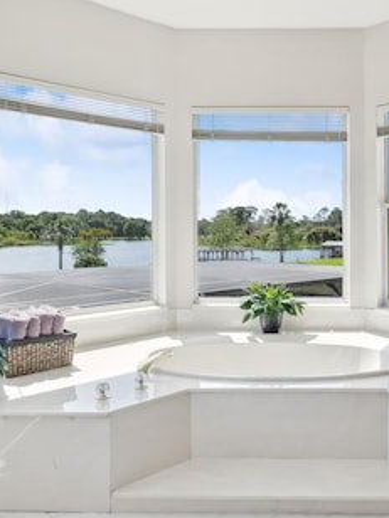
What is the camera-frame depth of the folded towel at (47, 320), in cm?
284.6
